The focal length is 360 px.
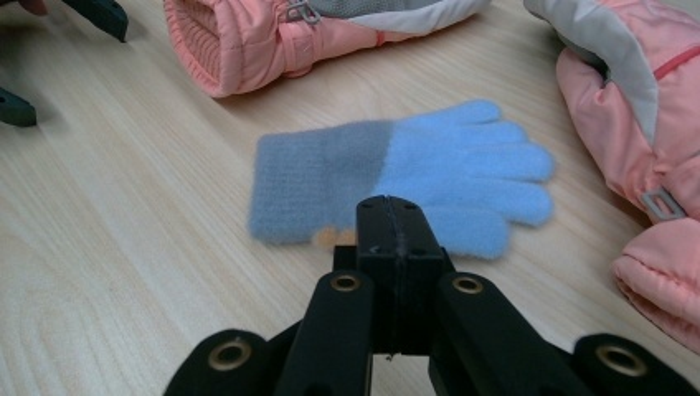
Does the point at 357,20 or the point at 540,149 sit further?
the point at 357,20

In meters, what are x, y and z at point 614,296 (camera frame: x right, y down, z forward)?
(0.103, 0.038, 0.139)

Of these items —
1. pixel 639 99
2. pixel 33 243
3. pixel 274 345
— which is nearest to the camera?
pixel 274 345

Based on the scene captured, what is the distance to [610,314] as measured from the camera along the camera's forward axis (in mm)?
135

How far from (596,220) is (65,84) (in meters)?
0.301

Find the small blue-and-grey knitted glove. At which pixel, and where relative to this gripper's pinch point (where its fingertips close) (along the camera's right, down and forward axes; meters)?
(403,177), offset (0.016, -0.016, 0.049)

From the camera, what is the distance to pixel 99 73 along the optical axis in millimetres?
224

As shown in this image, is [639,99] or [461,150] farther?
[461,150]

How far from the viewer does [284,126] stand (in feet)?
0.630

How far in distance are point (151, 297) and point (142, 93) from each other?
13.0cm

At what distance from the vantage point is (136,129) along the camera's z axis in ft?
0.641

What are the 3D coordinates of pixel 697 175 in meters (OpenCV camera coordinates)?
(0.115, -0.007, 0.118)

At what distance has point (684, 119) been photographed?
0.125 m

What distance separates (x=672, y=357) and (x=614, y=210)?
2.38 inches

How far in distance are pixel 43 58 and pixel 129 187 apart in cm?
14.1

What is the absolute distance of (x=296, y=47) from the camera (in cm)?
18.8

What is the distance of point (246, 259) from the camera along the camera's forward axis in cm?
15.2

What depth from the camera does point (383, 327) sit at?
2.93 inches
